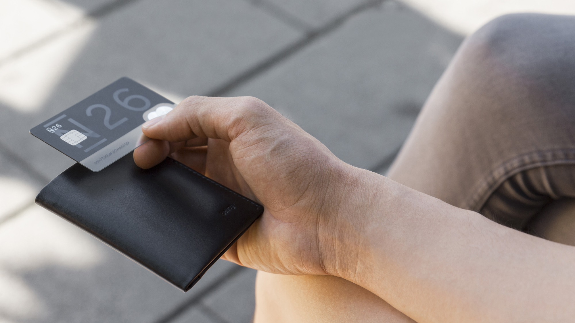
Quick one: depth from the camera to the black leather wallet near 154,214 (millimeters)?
310

